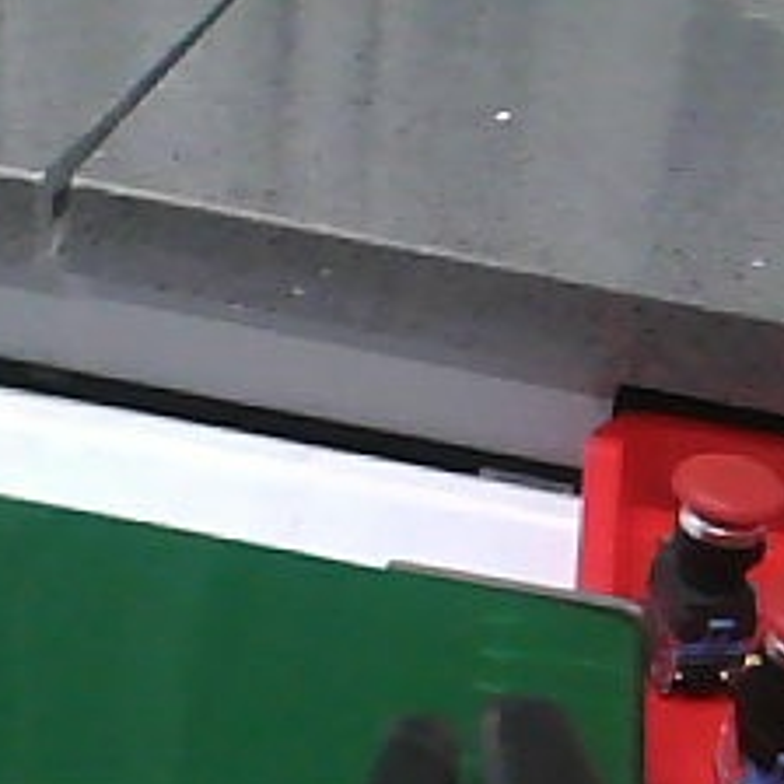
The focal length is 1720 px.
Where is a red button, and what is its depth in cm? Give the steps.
Location: (733, 491)
Endpoints: (681, 466), (778, 514)
Size in pixels = √((778 − 681)² + (514 − 466)²) = 108 px
Physical size ≈ 3.5 cm
Distance from the camera = focal length × physical size / size in pixels = 1720 × 3.5 / 108 = 55.7 cm
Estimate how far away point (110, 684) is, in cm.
43.4
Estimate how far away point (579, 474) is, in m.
0.69
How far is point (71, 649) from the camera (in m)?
0.44
